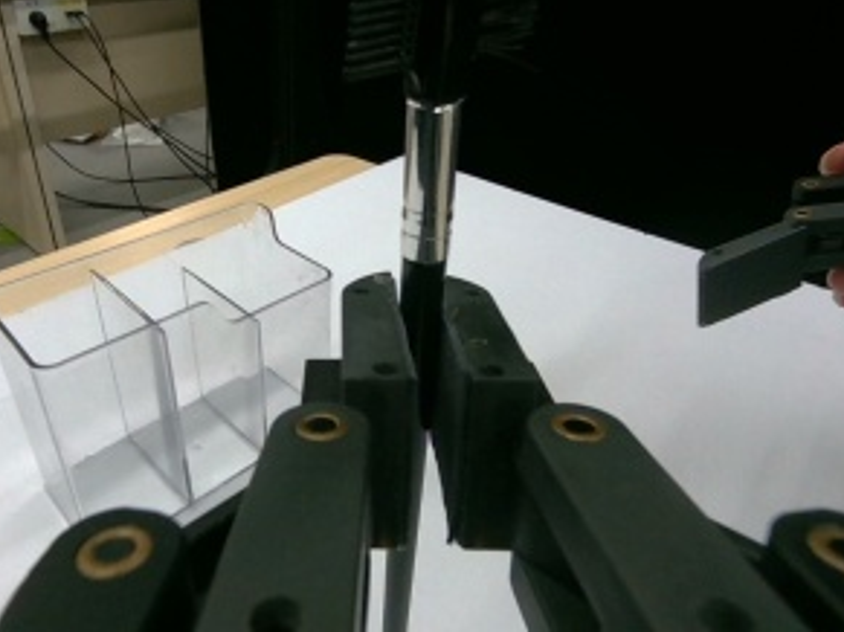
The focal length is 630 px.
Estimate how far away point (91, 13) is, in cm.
160.9
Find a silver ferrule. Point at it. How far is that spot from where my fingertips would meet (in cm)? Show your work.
Where the fingertips would meet: pixel (412, 326), depth: about 11.4 cm
Silver ferrule: pixel (430, 117), depth: about 8.4 cm
Ahead = object depth - fingertip depth = 8.4 - 11.4 = -3.0 cm
Right of the fingertips: about 0.0 cm
Down from the fingertips: about -3.0 cm
Straight-line distance = sqrt(ahead^2 + right^2 + down^2) = sqrt((-3.0)^2 + 0.0^2 + (-3.0)^2) = 4.2 cm
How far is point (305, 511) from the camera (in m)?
0.058
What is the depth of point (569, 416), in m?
0.074
